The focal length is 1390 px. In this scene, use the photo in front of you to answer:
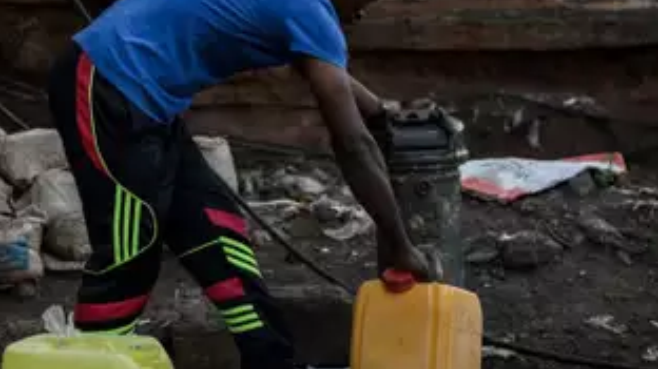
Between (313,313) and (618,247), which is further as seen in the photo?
(618,247)

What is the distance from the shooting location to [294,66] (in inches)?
142

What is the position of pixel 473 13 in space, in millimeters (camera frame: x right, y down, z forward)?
(962, -1142, 9425)

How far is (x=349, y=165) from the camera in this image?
3597 mm

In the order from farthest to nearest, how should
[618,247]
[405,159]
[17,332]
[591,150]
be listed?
1. [591,150]
2. [618,247]
3. [17,332]
4. [405,159]

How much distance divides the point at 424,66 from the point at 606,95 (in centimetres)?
123

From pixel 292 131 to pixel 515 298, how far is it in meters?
3.64

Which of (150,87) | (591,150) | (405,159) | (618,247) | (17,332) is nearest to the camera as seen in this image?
(150,87)

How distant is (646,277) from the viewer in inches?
265

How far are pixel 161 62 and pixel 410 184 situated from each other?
1.25 m

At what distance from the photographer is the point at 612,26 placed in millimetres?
9340

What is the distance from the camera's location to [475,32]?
9.39 metres

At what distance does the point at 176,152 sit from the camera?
12.3 feet

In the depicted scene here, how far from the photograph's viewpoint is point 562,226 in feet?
24.2

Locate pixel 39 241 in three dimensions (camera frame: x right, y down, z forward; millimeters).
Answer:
(-1278, 250, 6046)

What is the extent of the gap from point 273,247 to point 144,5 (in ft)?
10.7

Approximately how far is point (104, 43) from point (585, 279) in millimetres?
3602

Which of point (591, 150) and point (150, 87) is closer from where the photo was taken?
point (150, 87)

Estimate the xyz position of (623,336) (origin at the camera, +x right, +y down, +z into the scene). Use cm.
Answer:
(120, 62, 578)

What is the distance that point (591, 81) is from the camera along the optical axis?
376 inches

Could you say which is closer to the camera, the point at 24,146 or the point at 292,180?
the point at 24,146

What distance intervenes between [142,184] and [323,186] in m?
4.71

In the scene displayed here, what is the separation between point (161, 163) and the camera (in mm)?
3643
